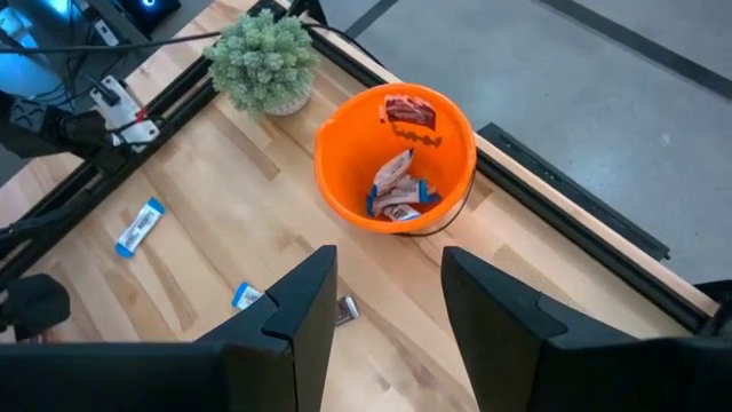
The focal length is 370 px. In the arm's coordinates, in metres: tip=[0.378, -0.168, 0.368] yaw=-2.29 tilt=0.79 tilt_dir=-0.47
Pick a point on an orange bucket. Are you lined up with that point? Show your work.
Orange bucket: at (361, 139)
Where the gripper would land if it went straight down: (450, 337)
Gap right in the image ≈ -0.083 m
Gap up in the image ≈ 0.227 m
Image right, in the arm's axes = (cos(yaw), sin(yaw)) = (cos(-2.29), sin(-2.29)) = (-0.659, -0.752)
Image up, in the arm's axes = (-sin(yaw), cos(yaw)) = (0.752, -0.659)
Move = gap right · image right + gap up · image up = -0.083 · (-0.659, -0.752) + 0.227 · (0.752, -0.659) = (0.225, -0.087) m
Goal = tip + move = (0.378, -0.168) + (0.225, -0.087) = (0.603, -0.255) m
Distance to move = √(0.225² + (-0.087)²) = 0.241 m
Lined up (within 0.02 m)? 0.241 ≥ 0.02, so no
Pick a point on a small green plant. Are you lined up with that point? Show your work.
Small green plant: at (263, 57)
Where the gripper would land if it went straight down: (450, 337)
Gap right in the image ≈ -0.202 m
Gap up in the image ≈ 0.337 m
Image right, in the arm's axes = (cos(yaw), sin(yaw)) = (cos(-2.29), sin(-2.29)) = (-0.659, -0.752)
Image up, in the arm's axes = (-sin(yaw), cos(yaw)) = (0.752, -0.659)
Move = gap right · image right + gap up · image up = -0.202 · (-0.659, -0.752) + 0.337 · (0.752, -0.659) = (0.387, -0.070) m
Goal = tip + move = (0.378, -0.168) + (0.387, -0.070) = (0.765, -0.238) m
Distance to move = √(0.387² + (-0.070)²) = 0.393 m
Lined up (within 0.02 m)? 0.393 ≥ 0.02, so no
